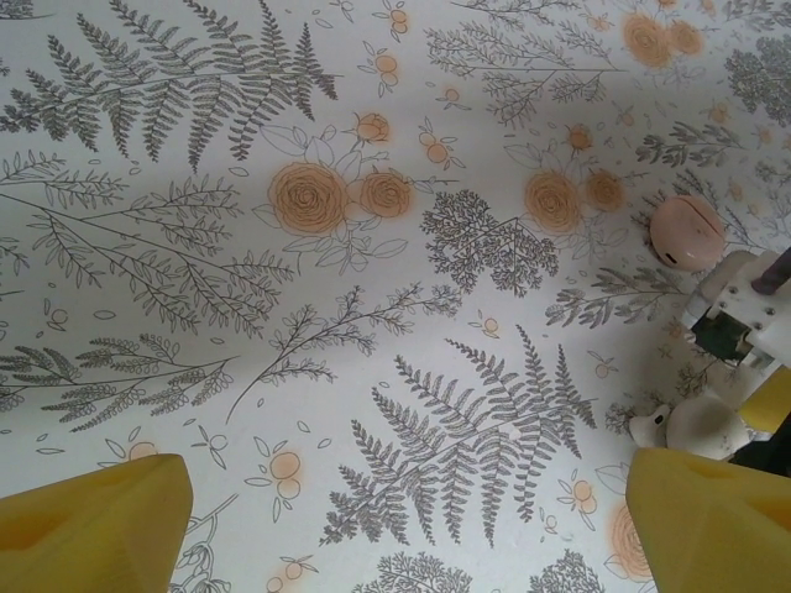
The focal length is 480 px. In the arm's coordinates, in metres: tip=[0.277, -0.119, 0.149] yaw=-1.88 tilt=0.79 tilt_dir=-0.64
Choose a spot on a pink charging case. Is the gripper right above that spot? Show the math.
Pink charging case: at (686, 231)
Where the gripper would land: (314, 455)
Error right in the picture: about 0.219 m
Error up in the picture: about 0.127 m
Picture right, in the arm's axes = (cos(yaw), sin(yaw)) = (cos(-1.88), sin(-1.88)) = (-0.304, -0.953)
Picture up, in the arm's axes = (-sin(yaw), cos(yaw)) = (0.953, -0.304)
Move = error right * picture right + error up * picture up = 0.219 * (-0.304, -0.953) + 0.127 * (0.953, -0.304) = (0.054, -0.247) m
New position = tip + move = (0.277, -0.119) + (0.054, -0.247) = (0.331, -0.366) m
Distance to move = sqrt(0.054^2 + (-0.247)^2) = 0.253 m
Lined up (within 0.02 m)? 0.253 >= 0.02, so no
